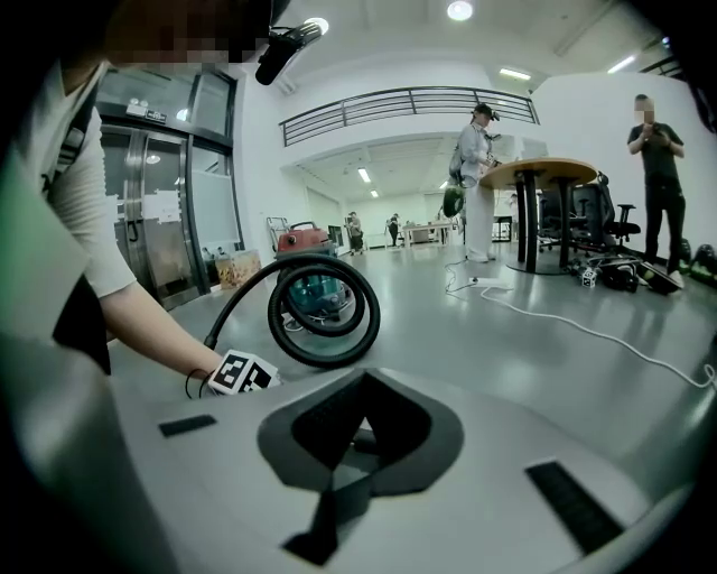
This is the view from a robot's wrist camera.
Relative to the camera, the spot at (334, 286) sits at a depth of 807 mm.
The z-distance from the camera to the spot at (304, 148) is 3062 mm.
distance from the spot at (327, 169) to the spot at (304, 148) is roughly 1281 mm
